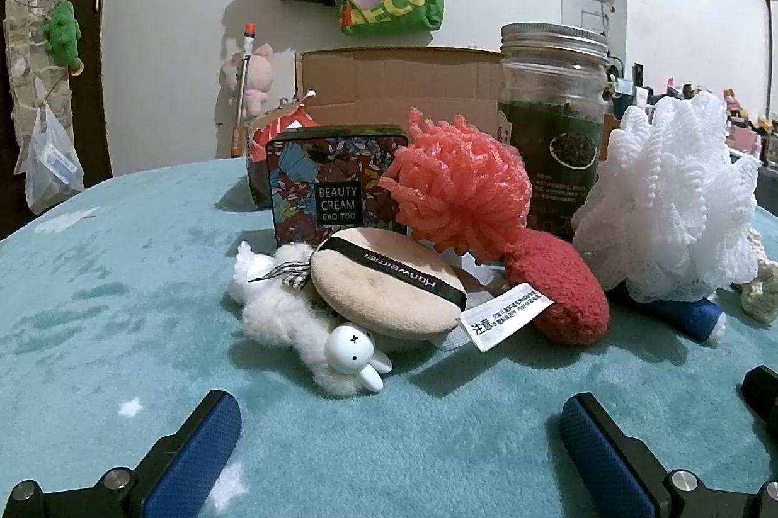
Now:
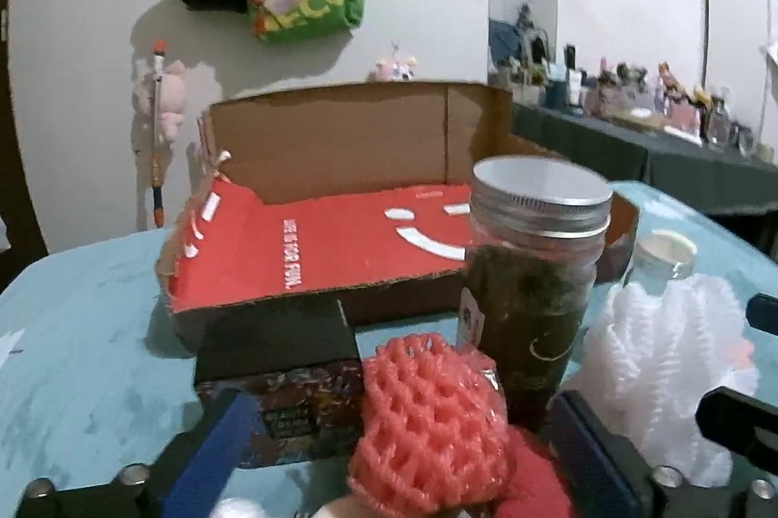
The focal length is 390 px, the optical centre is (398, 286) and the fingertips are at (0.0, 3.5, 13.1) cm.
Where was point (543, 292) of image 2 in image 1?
[557, 98]
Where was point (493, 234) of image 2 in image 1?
[514, 57]
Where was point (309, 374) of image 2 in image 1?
[364, 145]
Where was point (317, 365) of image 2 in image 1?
[371, 138]
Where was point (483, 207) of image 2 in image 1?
[507, 41]
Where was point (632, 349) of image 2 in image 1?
[633, 135]
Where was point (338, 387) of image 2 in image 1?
[386, 165]
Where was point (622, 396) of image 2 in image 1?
[626, 170]
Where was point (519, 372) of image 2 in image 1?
[542, 174]
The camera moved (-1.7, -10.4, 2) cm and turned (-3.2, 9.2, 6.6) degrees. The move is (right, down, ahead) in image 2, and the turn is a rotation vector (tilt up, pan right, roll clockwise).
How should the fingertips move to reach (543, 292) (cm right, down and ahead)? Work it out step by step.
Same point in image 1: (557, 98)
Lens distortion: too large to triangulate
Depth by eye ≈ 13.6 cm
Right of the camera ≈ 5.3 cm
Down from the camera ≈ 0.2 cm
Offset = (right, down, depth) − fingertips = (5.3, 0.2, 13.6) − (0.0, 3.5, 13.1) = (5.3, -3.3, 0.5) cm
Would the fingertips close on that exact spot? no
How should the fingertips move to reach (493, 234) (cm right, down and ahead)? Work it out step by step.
Same point in image 1: (514, 57)
Lens distortion: too large to triangulate
Depth by eye ≈ 13.6 cm
Right of the camera = (x − centre x) × depth ÷ focal length = (493 − 398) × 13.6 ÷ 390 = 3.3 cm
Down from the camera = (y − centre y) × depth ÷ focal length = (234 − 286) × 13.6 ÷ 390 = -1.8 cm
Offset = (right, down, depth) − fingertips = (3.3, -1.8, 13.6) − (0.0, 3.5, 13.1) = (3.3, -5.3, 0.5) cm
Would the fingertips close on that exact spot? no
